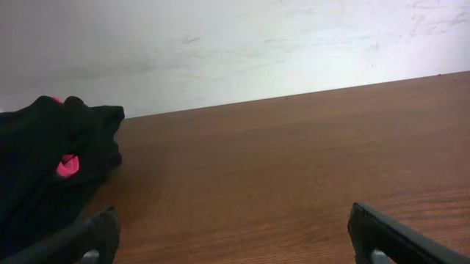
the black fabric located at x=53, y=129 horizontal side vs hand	left
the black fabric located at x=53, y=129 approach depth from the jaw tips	17.6 centimeters
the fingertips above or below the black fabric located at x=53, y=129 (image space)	below
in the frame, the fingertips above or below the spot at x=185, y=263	above
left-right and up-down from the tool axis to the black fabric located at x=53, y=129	21.1 centimeters left, then 4.5 centimeters down
